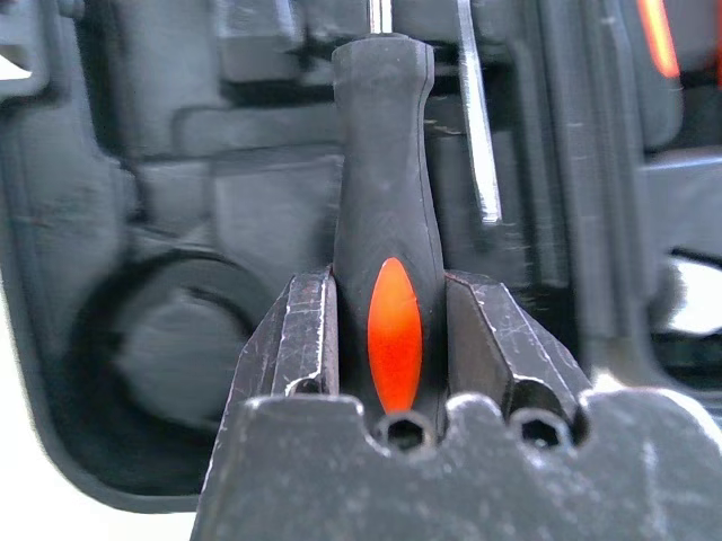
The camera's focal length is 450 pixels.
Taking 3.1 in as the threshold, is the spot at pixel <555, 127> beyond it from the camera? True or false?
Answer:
true
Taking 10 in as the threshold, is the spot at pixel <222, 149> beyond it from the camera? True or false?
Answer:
false
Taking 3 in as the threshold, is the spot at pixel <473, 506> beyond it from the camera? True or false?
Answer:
false
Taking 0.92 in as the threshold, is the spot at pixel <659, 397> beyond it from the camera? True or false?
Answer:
true
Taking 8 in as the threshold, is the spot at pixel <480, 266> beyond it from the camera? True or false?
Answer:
false
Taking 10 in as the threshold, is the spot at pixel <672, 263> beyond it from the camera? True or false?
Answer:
false
